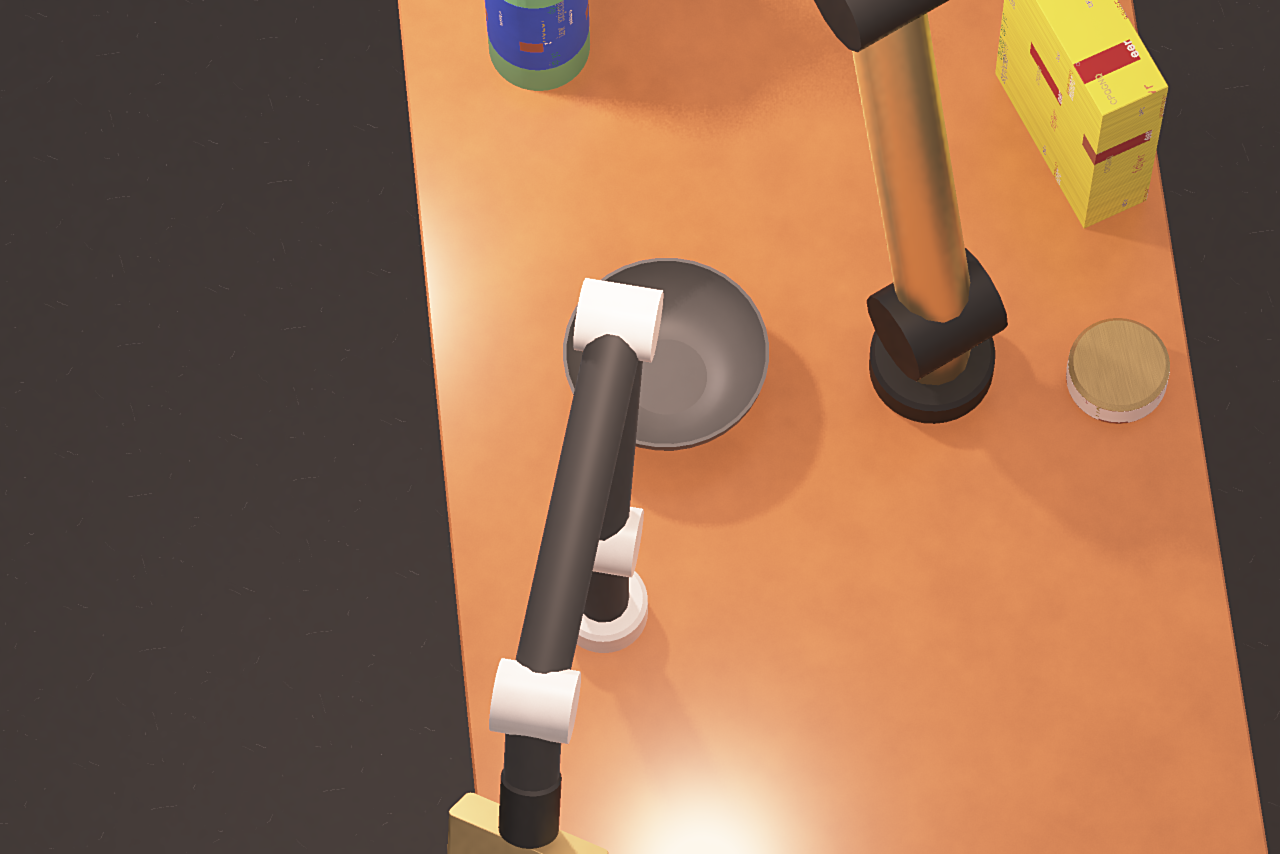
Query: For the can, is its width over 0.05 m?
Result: yes
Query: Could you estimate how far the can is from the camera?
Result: The image puts the can at a depth of 4.31 m.
